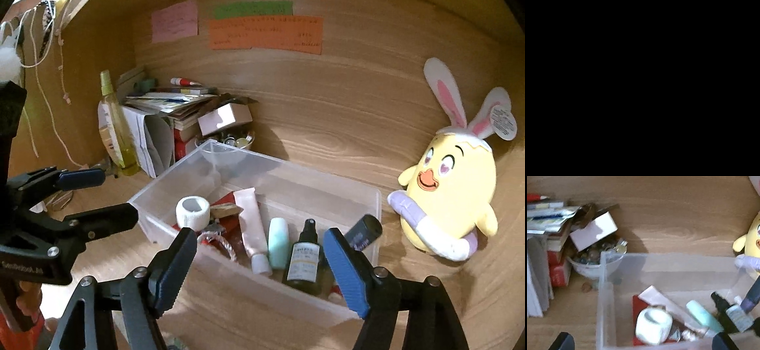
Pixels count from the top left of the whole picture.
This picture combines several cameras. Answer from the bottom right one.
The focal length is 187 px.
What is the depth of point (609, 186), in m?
0.308
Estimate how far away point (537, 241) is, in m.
0.216
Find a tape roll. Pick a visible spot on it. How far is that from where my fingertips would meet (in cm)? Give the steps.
Where the fingertips would meet: at (643, 332), depth ~ 13.1 cm
Tape roll: at (653, 326), depth ~ 19.2 cm
Forward = object depth - fingertip depth = 19.2 - 13.1 = 6.1 cm
Right of the fingertips ~ 1.1 cm
Down from the fingertips ~ 1.0 cm
Distance = sqrt(forward**2 + right**2 + down**2) = sqrt(6.1**2 + 1.1**2 + 1.0**2) = 6.3 cm
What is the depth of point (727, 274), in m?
0.334
